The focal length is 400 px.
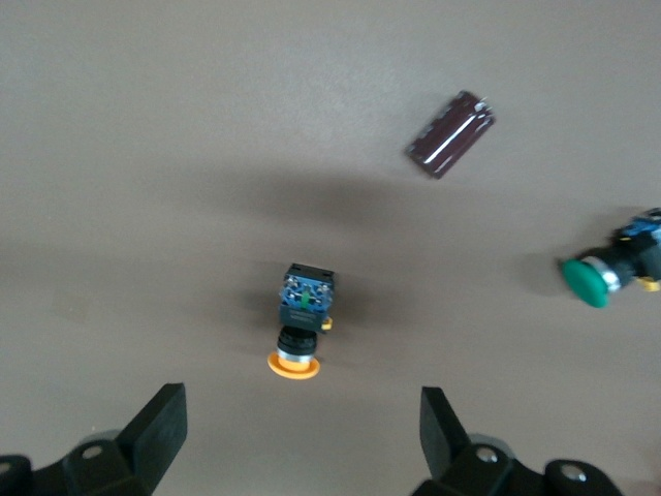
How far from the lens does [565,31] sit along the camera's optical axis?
253 millimetres

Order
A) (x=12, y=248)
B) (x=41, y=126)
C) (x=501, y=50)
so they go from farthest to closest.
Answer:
(x=12, y=248) > (x=41, y=126) > (x=501, y=50)

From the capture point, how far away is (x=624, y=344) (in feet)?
1.002

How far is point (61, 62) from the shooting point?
27.3 cm

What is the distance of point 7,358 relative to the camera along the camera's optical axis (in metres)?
0.336

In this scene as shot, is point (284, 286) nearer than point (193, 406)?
Yes

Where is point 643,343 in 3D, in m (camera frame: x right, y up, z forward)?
(0.239, -0.072, 0.305)

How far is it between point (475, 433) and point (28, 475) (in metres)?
0.316

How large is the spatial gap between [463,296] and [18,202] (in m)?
0.345

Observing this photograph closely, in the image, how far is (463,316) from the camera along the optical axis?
0.306 metres

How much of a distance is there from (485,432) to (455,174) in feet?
0.709

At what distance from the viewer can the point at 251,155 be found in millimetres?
283

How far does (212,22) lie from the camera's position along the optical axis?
26.2 centimetres

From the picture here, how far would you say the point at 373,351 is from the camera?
31.8 centimetres

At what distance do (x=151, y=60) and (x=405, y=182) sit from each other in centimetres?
19.3

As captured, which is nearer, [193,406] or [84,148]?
[84,148]

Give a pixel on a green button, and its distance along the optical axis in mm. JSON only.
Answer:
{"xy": [595, 276], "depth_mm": 266}

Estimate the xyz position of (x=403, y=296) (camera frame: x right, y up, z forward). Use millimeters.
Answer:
(53, -35, 304)
